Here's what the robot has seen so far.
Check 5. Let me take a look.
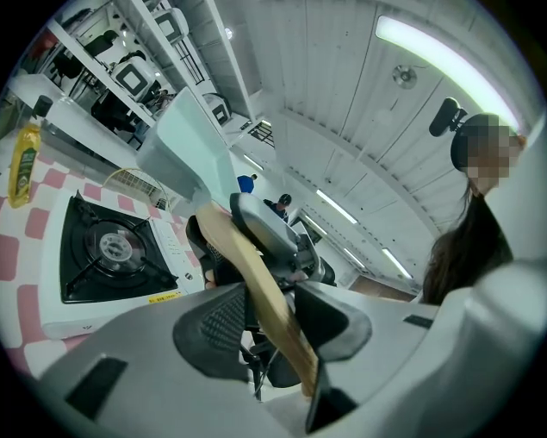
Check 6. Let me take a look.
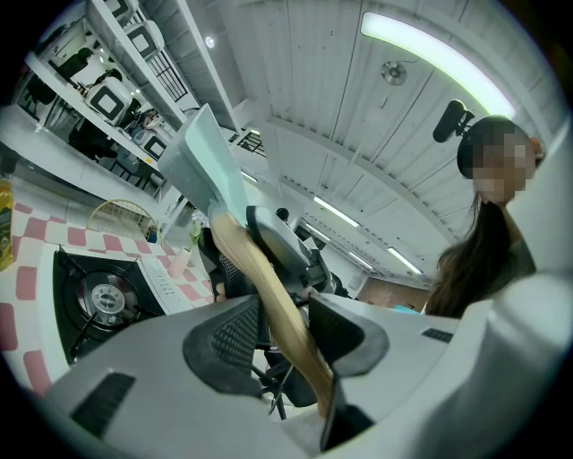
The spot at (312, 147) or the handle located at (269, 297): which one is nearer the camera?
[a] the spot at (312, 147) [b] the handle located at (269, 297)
[b] the handle located at (269, 297)
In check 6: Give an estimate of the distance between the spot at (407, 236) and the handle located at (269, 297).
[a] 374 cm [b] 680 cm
[a] 374 cm
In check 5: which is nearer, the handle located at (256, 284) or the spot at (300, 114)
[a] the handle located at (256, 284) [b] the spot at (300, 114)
[a] the handle located at (256, 284)
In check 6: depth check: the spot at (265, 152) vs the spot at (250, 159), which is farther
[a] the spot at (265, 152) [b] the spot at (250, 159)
[b] the spot at (250, 159)
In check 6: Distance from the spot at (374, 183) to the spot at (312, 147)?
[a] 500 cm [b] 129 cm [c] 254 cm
[b] 129 cm
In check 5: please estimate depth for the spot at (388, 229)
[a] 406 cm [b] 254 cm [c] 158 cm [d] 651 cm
[b] 254 cm
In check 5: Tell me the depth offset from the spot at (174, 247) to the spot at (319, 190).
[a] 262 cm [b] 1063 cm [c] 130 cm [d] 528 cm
[a] 262 cm
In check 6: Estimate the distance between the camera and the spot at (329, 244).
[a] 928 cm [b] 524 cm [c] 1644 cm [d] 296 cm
[b] 524 cm
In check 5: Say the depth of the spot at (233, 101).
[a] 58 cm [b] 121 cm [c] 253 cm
[b] 121 cm
